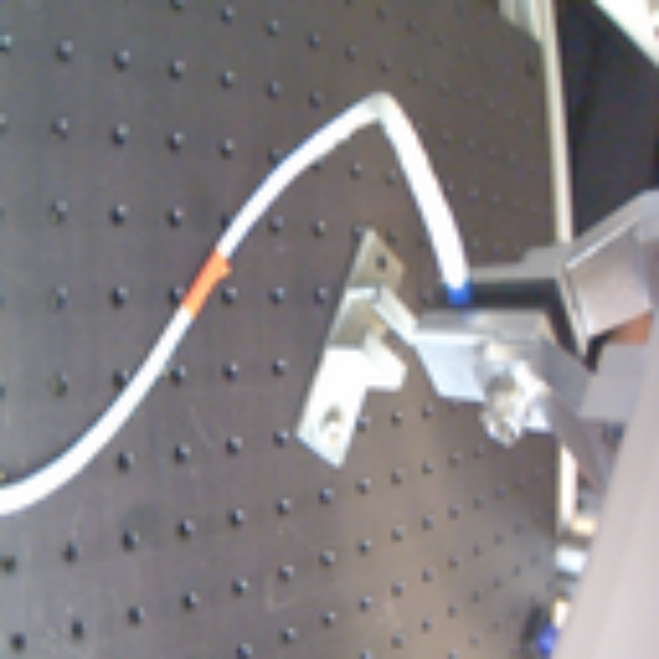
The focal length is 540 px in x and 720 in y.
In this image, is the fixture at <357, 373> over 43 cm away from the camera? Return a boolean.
False
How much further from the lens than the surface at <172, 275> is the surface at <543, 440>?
16.7 cm
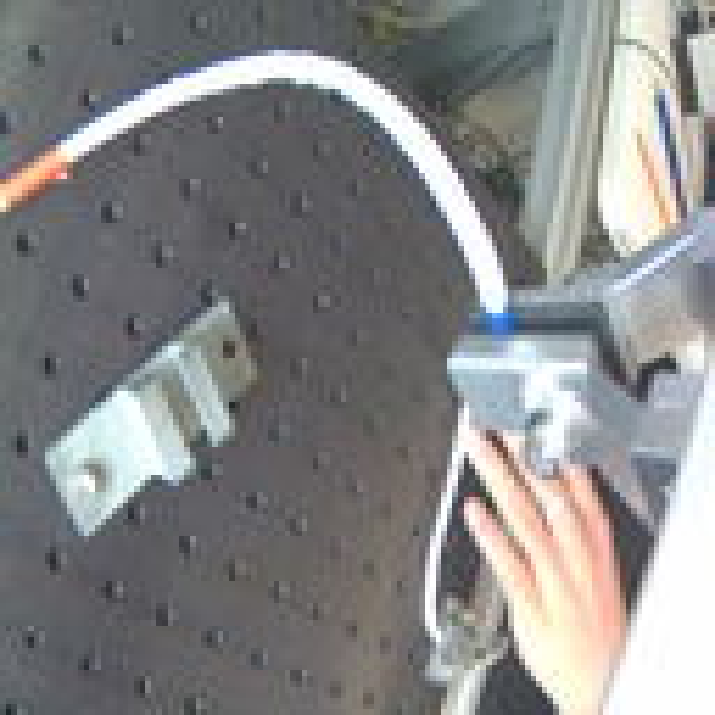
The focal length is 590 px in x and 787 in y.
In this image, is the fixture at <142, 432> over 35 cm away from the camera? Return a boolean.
False
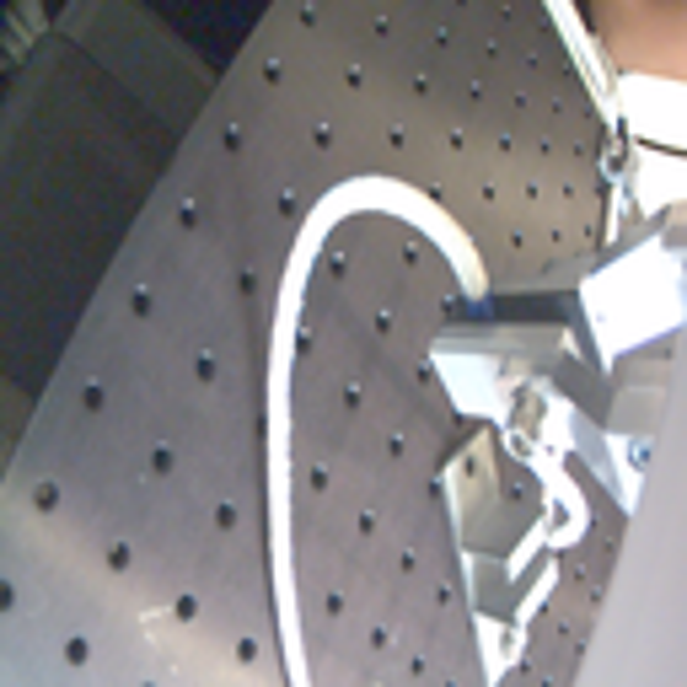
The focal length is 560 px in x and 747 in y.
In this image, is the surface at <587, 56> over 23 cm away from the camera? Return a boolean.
True
